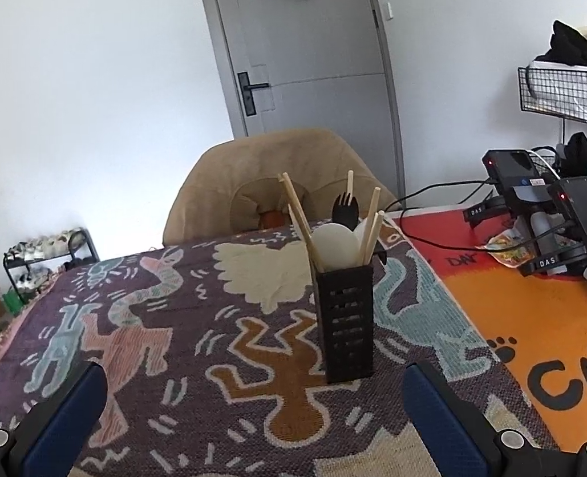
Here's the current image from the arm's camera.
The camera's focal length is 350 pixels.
| line length the spot at pixel (112,176) to the black fork at (343,208) | 189.2 centimeters |
| can see the patterned cloth | Yes |
| pale spoon position in the image | (334,242) |
